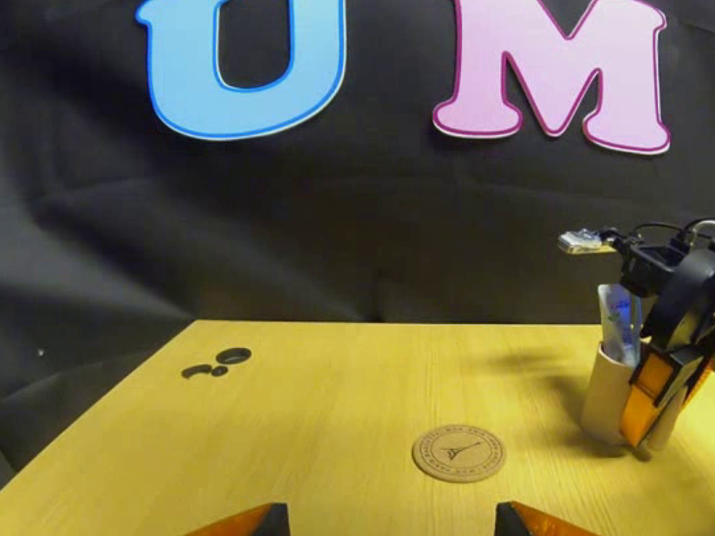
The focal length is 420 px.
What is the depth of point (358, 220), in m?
0.576
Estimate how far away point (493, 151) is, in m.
0.522
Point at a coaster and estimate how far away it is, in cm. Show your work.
Pixel: (458, 453)
Opposite edges: (412, 453), (505, 453)
Span in pixels = 505 - 412 = 93 px
Real span: about 8.5 cm
Distance = focal length * real span / span in pixels = 420 * 8.5 / 93 = 38.4 cm
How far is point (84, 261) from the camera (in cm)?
54.1
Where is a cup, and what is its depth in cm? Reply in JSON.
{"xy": [604, 401], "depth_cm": 36.4}
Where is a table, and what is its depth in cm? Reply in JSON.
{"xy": [346, 395], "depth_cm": 47.2}
